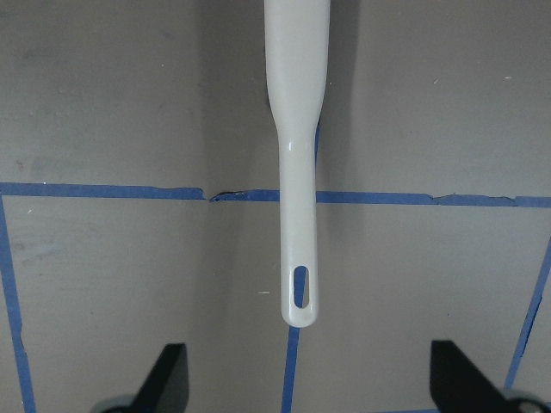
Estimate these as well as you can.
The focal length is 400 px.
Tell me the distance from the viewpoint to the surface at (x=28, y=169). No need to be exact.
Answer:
about 291mm
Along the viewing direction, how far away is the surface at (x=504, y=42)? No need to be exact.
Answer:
about 303mm
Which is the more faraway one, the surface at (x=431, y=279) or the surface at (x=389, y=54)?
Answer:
the surface at (x=431, y=279)
